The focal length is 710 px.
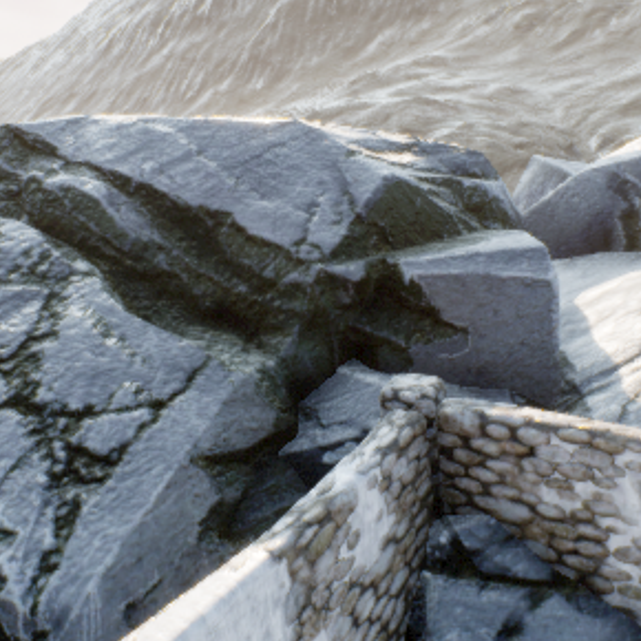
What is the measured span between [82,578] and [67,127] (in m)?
9.14

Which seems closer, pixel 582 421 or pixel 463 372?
pixel 582 421

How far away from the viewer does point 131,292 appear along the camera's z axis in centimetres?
1181

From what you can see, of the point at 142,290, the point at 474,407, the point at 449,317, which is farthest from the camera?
the point at 142,290

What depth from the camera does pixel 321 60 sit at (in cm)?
7150

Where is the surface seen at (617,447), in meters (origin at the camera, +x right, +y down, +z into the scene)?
(3.25, 1.31, 8.22)

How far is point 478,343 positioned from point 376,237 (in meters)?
2.57

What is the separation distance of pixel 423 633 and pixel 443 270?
4888 millimetres

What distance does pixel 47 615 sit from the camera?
801cm

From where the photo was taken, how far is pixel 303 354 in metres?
11.2

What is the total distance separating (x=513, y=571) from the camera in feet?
29.6

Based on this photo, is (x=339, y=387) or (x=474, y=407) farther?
(x=339, y=387)

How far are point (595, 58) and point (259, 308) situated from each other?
44.6m

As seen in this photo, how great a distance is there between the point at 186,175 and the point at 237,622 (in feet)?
27.6

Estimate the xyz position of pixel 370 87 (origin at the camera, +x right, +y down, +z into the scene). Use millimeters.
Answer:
(3588, -17159, 49549)

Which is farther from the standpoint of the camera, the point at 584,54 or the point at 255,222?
the point at 584,54

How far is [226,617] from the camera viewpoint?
247 inches

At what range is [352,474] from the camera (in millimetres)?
8015

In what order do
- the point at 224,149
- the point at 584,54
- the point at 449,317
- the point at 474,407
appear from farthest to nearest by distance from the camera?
the point at 584,54
the point at 224,149
the point at 449,317
the point at 474,407

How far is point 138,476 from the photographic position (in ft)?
28.8

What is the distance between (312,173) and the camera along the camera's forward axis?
1294 centimetres

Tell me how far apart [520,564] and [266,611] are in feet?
12.0

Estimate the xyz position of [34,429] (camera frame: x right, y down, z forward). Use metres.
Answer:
(-3.65, 1.31, 9.27)
